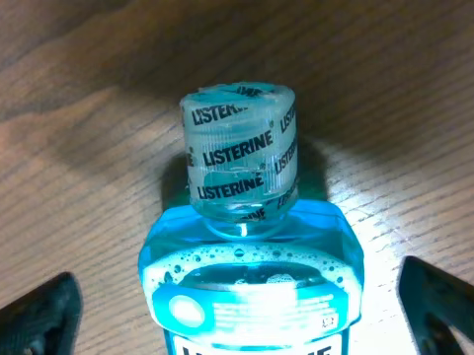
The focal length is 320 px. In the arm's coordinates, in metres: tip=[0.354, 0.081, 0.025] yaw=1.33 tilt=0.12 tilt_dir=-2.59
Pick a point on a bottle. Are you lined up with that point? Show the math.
Bottle: at (250, 262)
Where the gripper would land: (228, 293)
Gap right in the image ≈ 0.005 m
Gap up in the image ≈ 0.012 m
Image right, in the arm's axes = (cos(yaw), sin(yaw)) = (cos(1.33), sin(1.33)) = (0.238, 0.971)
Image up, in the arm's axes = (-sin(yaw), cos(yaw)) = (-0.971, 0.238)
Move = gap right * image right + gap up * image up = 0.005 * (0.238, 0.971) + 0.012 * (-0.971, 0.238) = (-0.010, 0.008) m
New position = tip + move = (0.354, 0.081) + (-0.010, 0.008) = (0.344, 0.089) m
Length of the move = sqrt((-0.010)^2 + 0.008^2) = 0.013 m
Lined up (within 0.02 m)? 0.013 < 0.02, so yes
